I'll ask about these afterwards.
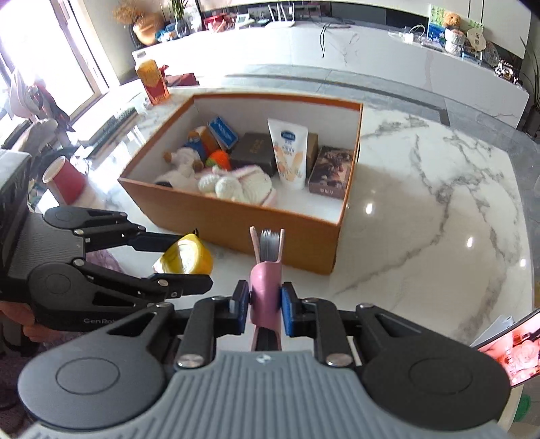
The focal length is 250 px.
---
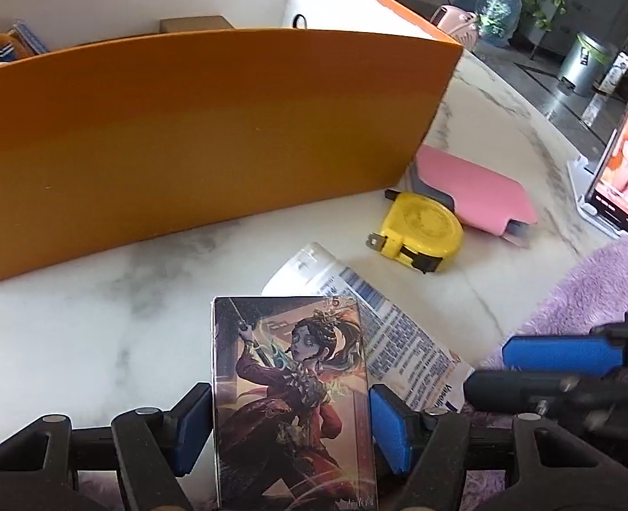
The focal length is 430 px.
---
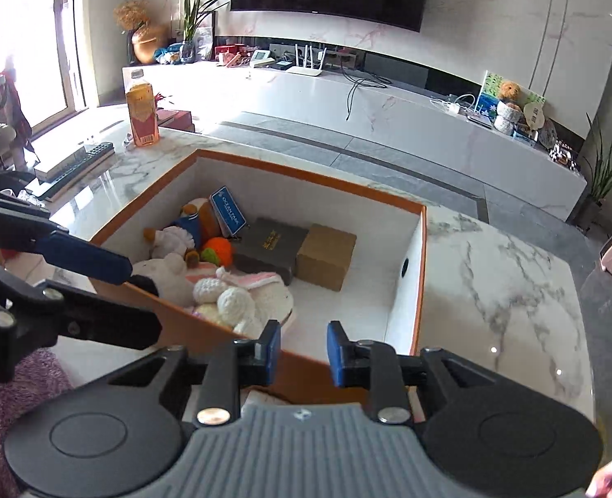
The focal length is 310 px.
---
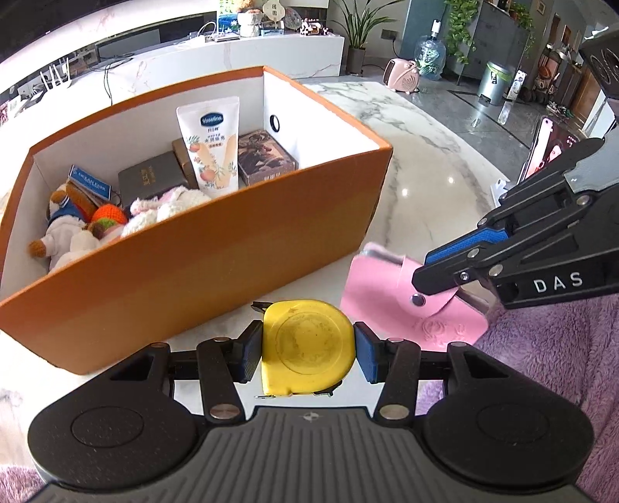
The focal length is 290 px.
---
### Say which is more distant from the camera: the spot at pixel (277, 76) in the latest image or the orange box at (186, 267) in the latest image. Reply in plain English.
Comparing the orange box at (186, 267) in the latest image and the spot at pixel (277, 76) in the latest image, the more distant object is the spot at pixel (277, 76) in the latest image.

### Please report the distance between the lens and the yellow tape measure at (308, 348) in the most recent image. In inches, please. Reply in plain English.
The camera is separated from the yellow tape measure at (308, 348) in the most recent image by 5.4 inches.

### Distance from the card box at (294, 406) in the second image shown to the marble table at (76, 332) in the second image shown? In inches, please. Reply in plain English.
Measured point to point, the marble table at (76, 332) in the second image shown and the card box at (294, 406) in the second image shown are 4.6 inches apart.

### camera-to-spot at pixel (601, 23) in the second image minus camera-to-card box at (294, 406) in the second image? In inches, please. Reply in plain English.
Measured from the camera, the spot at pixel (601, 23) in the second image sits behind the card box at (294, 406) in the second image by 83.6 inches.

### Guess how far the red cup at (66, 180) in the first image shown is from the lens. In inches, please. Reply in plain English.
From where the picture was taken, the red cup at (66, 180) in the first image shown is about 17.4 inches away.

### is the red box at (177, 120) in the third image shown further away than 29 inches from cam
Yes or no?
Yes.

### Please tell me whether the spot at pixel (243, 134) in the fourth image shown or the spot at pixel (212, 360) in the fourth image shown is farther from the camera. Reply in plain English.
For the spot at pixel (243, 134) in the fourth image shown versus the spot at pixel (212, 360) in the fourth image shown, the deeper object is the spot at pixel (243, 134) in the fourth image shown.

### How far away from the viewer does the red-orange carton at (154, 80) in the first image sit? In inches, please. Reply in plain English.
Seen from the camera, the red-orange carton at (154, 80) in the first image lies at a depth of 23.7 inches.

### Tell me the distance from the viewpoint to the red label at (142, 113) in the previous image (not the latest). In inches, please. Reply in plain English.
Seen from the camera, the red label at (142, 113) in the previous image (not the latest) lies at a depth of 22.4 inches.

